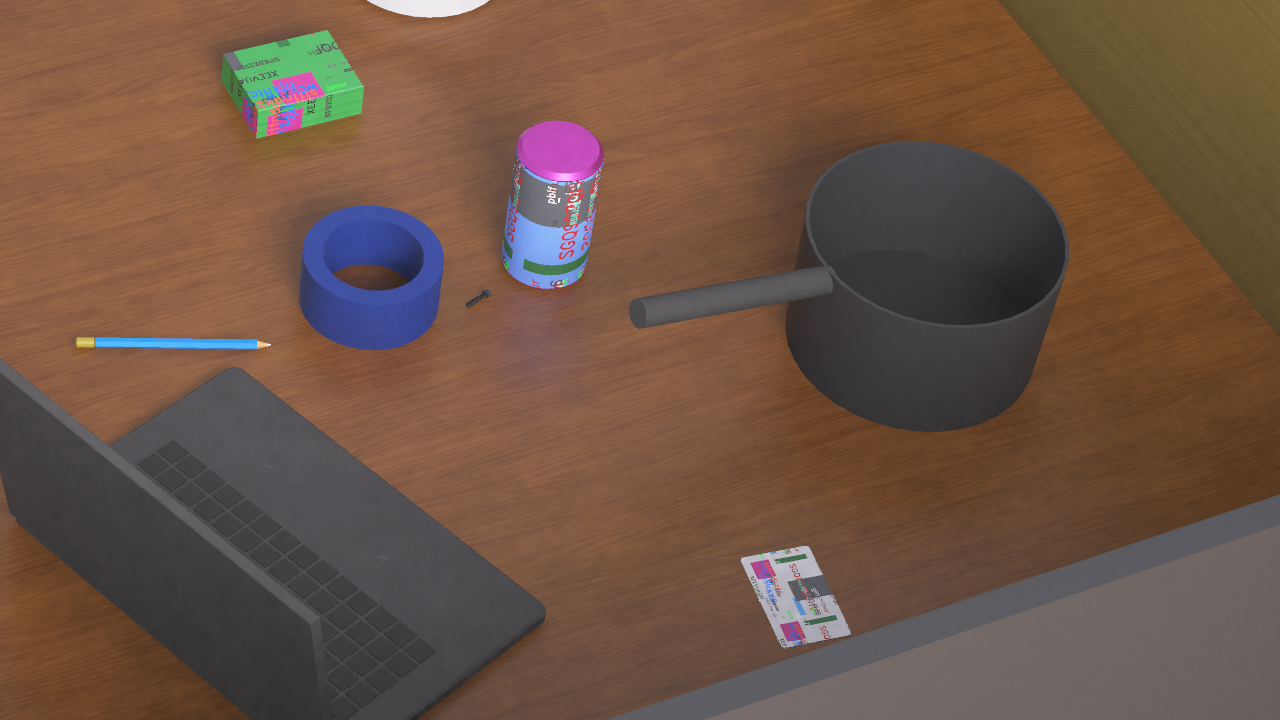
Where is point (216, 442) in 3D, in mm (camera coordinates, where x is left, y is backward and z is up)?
(304, -2577, -59)

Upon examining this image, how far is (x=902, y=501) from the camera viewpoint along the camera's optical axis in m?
2.64

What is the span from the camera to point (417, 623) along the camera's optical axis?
2.48m

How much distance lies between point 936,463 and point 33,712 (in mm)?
700

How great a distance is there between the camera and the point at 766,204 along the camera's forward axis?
2844 millimetres

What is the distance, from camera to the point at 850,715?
201.4cm

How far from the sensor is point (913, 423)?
268.5 centimetres

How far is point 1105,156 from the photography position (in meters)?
2.94

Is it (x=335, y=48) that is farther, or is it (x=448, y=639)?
(x=335, y=48)

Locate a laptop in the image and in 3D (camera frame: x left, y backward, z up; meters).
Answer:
(290, 522), at (0.247, -2.534, -0.115)

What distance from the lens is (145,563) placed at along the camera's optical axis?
2.38m

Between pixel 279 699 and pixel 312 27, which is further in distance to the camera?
pixel 312 27

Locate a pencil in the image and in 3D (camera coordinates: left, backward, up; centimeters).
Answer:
(169,343), at (34.7, -264.7, 1.2)

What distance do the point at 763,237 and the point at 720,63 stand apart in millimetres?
205

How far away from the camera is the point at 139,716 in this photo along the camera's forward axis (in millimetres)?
2413

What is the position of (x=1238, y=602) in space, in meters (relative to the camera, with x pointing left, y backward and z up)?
(-0.357, -2.141, -0.145)

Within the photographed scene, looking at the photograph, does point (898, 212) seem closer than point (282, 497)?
No

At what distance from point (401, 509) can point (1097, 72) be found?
820mm

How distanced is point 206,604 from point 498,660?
9.45 inches
